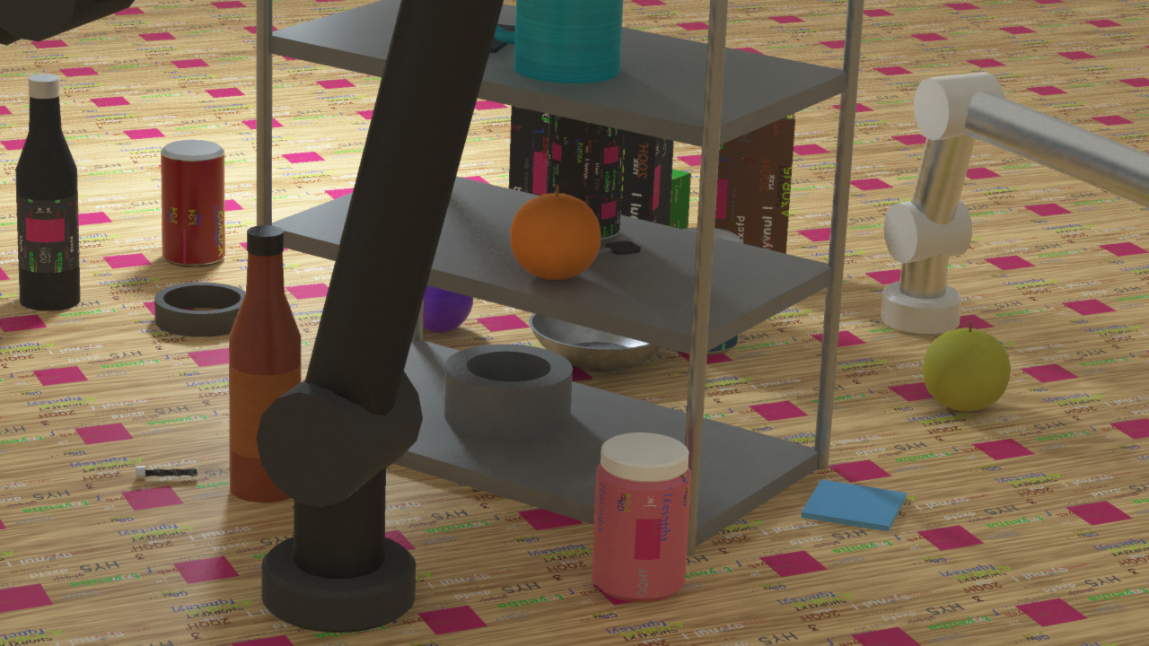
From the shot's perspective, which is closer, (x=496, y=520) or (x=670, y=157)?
(x=496, y=520)

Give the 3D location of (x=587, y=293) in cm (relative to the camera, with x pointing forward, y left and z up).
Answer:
(228.2, -1.1, 2.4)

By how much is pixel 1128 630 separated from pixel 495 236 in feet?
2.127

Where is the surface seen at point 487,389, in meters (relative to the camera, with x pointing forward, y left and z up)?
(2.414, 0.076, -0.059)

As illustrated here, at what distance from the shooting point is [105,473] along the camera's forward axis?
2.365 metres

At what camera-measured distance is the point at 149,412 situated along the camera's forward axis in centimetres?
249.8

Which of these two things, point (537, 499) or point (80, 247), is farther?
point (80, 247)

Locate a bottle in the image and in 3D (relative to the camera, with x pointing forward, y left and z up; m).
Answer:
(47, 205), at (2.699, 0.517, 0.115)

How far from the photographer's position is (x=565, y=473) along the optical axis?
2.363m

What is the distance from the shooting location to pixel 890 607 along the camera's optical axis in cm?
217.6

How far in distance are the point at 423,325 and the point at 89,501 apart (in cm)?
45.8

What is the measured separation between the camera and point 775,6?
13.395ft

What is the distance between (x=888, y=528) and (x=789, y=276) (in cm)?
22.9

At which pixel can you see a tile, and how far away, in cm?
(854, 505), 235.0 cm

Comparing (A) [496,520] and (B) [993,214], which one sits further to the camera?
(B) [993,214]

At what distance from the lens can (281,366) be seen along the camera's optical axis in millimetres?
2282

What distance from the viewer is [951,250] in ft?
9.046

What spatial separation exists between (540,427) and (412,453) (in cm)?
12.0

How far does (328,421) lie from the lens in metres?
2.043
